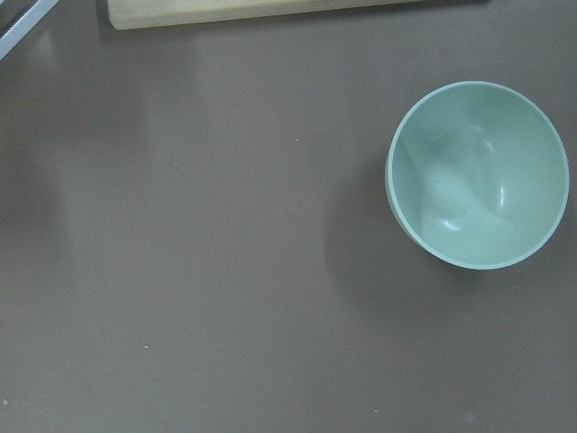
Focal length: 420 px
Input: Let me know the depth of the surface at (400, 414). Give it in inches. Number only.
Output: 13.0
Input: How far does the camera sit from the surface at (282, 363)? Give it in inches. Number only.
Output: 12.9
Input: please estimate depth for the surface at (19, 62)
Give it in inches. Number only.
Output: 12.9
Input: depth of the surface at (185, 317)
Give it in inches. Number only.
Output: 12.7
